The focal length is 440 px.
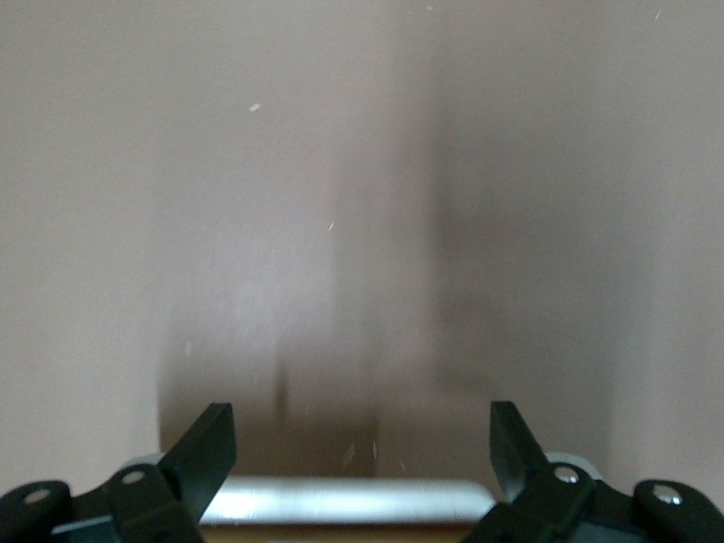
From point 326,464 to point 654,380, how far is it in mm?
208

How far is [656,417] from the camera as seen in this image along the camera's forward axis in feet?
0.880

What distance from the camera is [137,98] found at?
259 mm

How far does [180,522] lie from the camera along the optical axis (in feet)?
0.281

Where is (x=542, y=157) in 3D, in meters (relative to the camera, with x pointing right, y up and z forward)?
(0.106, 0.071, 0.261)

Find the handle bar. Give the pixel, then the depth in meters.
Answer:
(350, 500), 0.220 meters

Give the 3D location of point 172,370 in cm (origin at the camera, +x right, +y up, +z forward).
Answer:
(-11.7, -5.7, 26.5)

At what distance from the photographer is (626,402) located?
268mm

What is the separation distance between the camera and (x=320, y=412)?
26.6 cm

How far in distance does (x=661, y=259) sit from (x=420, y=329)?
0.152 meters

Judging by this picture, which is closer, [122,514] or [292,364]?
[122,514]

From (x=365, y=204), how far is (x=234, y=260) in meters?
0.085

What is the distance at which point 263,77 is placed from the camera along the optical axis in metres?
0.258

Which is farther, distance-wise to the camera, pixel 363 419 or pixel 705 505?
pixel 363 419

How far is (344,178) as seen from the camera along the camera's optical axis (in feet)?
0.856

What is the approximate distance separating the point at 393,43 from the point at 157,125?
14.8 cm

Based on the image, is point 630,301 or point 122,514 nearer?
point 122,514

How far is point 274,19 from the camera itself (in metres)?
0.257
